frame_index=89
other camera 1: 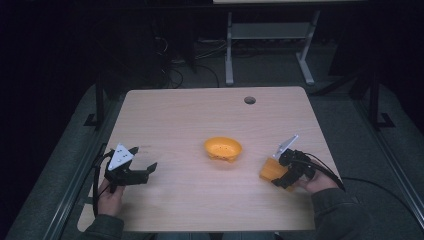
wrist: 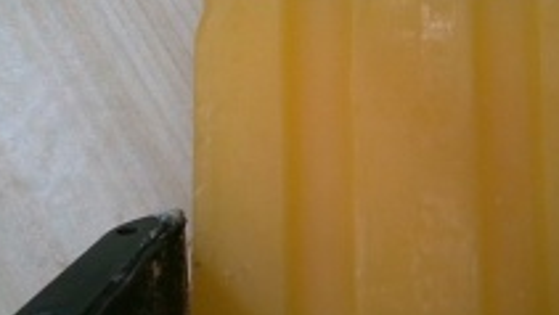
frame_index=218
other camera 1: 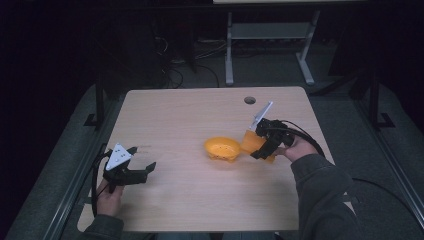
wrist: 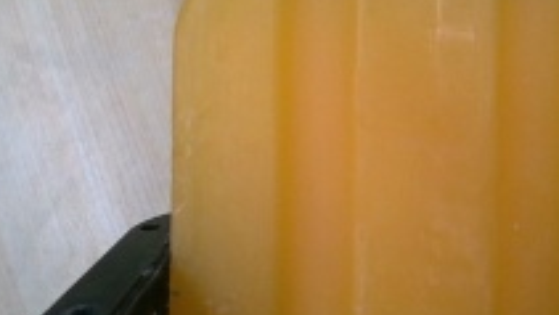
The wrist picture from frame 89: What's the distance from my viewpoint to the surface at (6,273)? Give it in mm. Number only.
127
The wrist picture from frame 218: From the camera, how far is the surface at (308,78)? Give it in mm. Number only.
76
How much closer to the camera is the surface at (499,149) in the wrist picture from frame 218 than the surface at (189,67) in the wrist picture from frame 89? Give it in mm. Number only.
58
